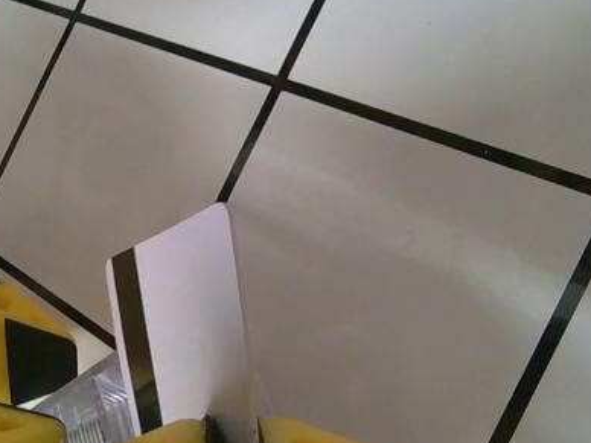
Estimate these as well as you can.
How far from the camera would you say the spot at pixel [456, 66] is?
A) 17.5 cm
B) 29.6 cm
A

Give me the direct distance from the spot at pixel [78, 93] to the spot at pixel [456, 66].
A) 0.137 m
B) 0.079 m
A

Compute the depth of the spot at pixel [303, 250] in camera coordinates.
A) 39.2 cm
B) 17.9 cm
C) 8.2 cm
B

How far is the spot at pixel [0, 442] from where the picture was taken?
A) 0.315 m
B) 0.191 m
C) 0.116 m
C

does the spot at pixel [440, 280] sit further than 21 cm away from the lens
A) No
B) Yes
A

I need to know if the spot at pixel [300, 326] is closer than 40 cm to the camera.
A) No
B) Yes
B

